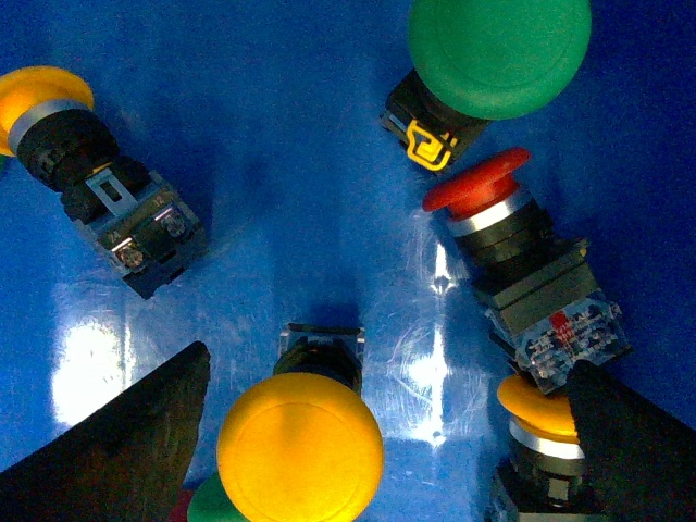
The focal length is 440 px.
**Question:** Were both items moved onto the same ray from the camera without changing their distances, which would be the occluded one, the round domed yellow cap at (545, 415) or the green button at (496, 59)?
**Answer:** the round domed yellow cap

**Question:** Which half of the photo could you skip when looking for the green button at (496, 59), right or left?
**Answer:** left

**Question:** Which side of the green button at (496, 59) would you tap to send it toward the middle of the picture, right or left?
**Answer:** right

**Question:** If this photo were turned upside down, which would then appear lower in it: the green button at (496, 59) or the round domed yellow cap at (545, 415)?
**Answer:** the green button

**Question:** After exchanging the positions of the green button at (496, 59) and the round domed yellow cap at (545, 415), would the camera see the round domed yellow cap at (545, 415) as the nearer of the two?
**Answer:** yes

